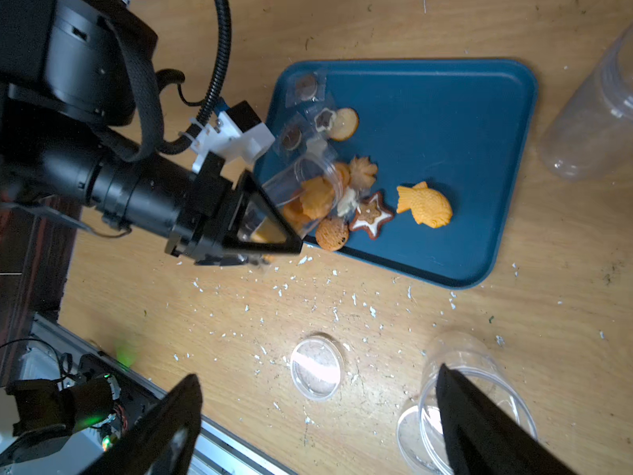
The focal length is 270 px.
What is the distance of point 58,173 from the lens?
0.176 meters

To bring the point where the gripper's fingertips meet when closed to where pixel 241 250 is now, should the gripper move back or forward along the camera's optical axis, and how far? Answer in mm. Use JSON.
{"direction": "forward", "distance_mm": 108}

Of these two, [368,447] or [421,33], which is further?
[421,33]

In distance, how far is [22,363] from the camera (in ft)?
1.898

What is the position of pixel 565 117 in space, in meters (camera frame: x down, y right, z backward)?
(-0.085, 0.190, -0.201)

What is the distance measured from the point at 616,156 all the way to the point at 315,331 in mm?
302

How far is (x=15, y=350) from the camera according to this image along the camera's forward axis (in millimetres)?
566

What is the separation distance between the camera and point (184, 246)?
0.645 feet

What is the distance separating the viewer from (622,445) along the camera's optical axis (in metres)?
0.212

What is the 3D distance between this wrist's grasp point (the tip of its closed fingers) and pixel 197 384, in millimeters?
43

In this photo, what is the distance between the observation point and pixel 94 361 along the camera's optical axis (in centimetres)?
47.1

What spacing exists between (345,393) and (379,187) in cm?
22.4

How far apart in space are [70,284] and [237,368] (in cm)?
44.5

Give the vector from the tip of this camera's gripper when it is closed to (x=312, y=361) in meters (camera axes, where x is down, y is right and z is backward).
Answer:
(0.090, -0.005, -0.228)

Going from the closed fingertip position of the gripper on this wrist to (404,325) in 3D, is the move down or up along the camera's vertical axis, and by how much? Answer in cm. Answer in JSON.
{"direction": "down", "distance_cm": 3.8}

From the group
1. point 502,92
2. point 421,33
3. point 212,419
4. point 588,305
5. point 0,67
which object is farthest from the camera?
point 212,419

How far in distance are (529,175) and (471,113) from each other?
8.2 centimetres

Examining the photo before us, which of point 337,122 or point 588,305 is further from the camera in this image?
point 337,122

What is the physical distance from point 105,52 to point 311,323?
0.290m

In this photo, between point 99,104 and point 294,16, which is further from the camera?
point 294,16

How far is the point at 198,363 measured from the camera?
394 millimetres

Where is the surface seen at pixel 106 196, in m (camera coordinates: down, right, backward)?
(-0.027, -0.148, -0.187)

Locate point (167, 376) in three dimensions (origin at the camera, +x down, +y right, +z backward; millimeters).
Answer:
(202, -232, -416)

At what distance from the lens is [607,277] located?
0.740ft

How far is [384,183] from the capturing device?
308mm

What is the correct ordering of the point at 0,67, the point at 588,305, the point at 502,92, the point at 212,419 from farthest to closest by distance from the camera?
the point at 212,419
the point at 502,92
the point at 588,305
the point at 0,67

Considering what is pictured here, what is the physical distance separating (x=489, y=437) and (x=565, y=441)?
0.252 meters
